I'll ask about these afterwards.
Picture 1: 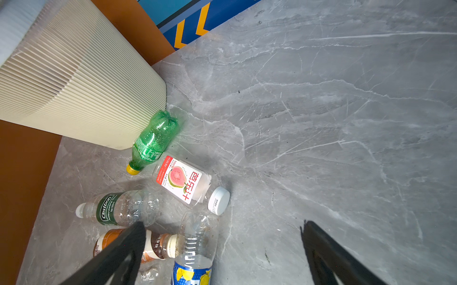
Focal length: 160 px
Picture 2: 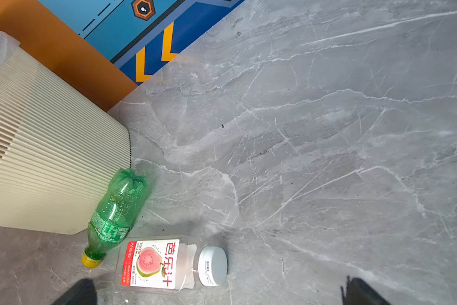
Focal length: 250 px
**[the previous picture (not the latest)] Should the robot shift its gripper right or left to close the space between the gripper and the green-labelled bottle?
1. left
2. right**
1. left

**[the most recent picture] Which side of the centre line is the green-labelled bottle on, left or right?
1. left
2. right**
1. left

